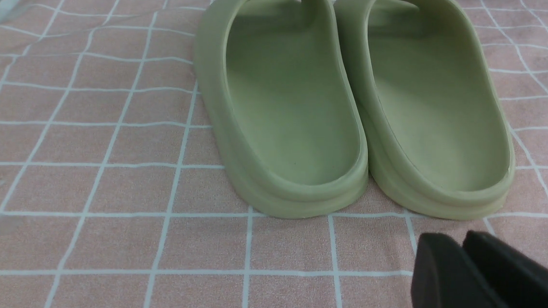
Now find how far the olive-green slippers seen at [349, 101] is from the surface at [61, 7]. Give it in inches. Leave out the unit. Answer: 12.6
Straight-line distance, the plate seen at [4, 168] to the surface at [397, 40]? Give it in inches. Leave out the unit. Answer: not in the image
The surface at [341, 13] is how far from the camera? Give it in inches. Leave out the unit. Answer: 12.7
In this photo, does the surface at [38, 239] lie less than 17 in from the point the shot was taken from? Answer yes or no. Answer: yes
